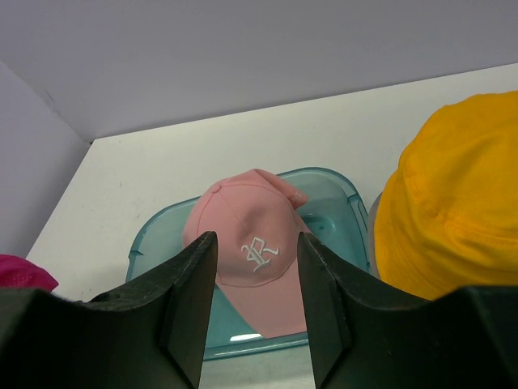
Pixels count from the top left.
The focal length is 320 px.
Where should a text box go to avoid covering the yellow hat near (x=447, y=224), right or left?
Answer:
Left.
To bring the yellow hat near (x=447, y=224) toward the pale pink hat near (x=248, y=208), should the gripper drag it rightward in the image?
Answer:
No.
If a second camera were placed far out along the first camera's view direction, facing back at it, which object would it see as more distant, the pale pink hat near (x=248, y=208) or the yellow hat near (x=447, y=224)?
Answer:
The yellow hat.
